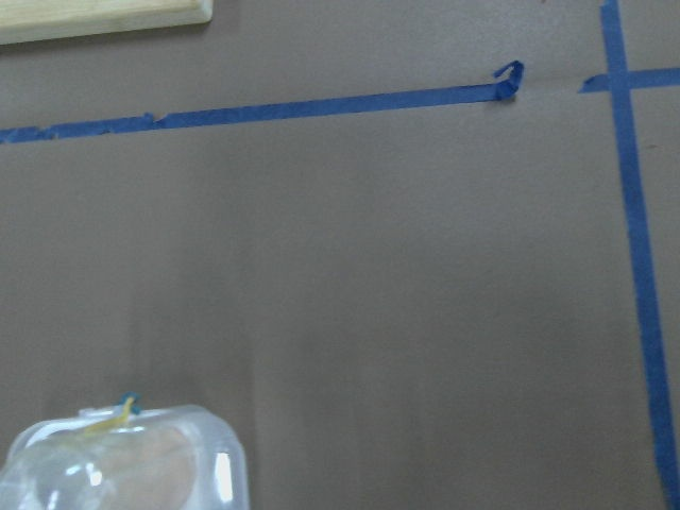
From the camera's point of view, is pixel column 253, row 387 more than 40cm away?
No.
Quick one: depth of pixel column 269, row 114? Roughly is fine.
29cm.
How far does the camera sit from pixel column 122, row 335? Roughly is fine.
28cm.
What depth would a depth sensor at the camera report for pixel column 165, row 213? Roughly is fine.
29cm.
How far apart are pixel column 451, row 156 and pixel column 162, row 171 in real space, point to point? Roughly is fine.
17cm.
In this photo, does pixel column 162, row 171 lie less than 16cm from the point the shot was taken from?
No.
